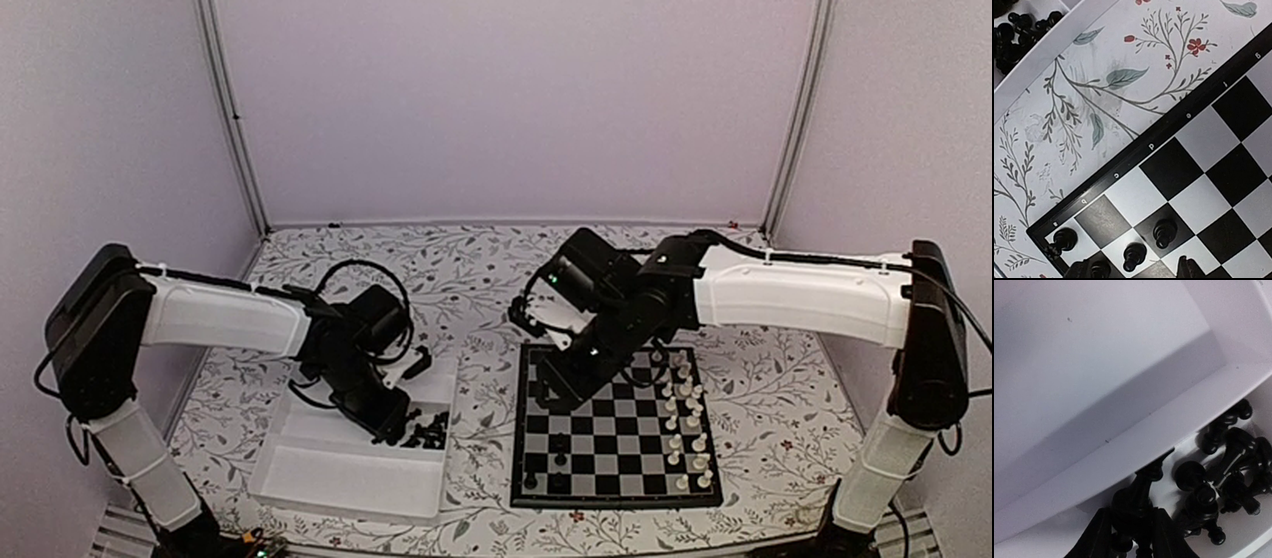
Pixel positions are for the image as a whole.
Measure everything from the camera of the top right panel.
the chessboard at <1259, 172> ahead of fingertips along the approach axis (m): 0.08
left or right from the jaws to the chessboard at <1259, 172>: right
